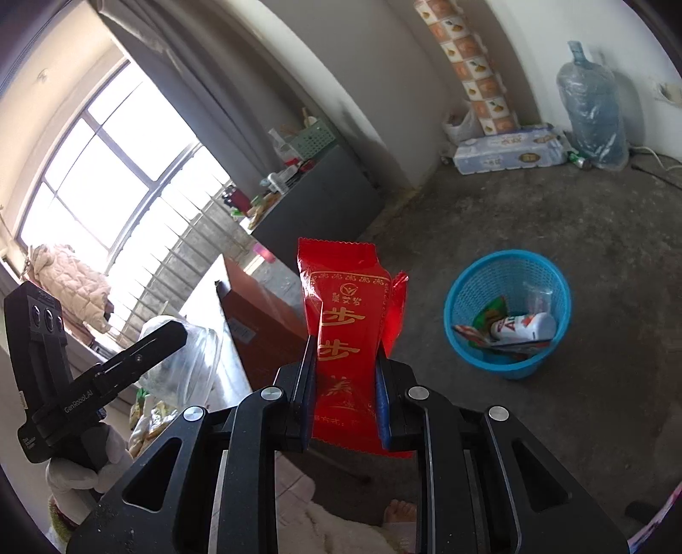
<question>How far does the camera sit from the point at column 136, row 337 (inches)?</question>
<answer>76.2 in.</answer>
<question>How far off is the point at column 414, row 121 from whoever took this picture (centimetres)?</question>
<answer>Somewhere near 105.9 cm.</answer>
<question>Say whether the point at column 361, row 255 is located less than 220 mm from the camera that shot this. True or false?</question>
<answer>true</answer>
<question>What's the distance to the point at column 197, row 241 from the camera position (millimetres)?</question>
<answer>2032 mm.</answer>
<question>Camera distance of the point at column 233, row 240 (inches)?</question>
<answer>It's 86.5 in away.</answer>
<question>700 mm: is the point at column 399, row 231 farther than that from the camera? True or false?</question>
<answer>true</answer>
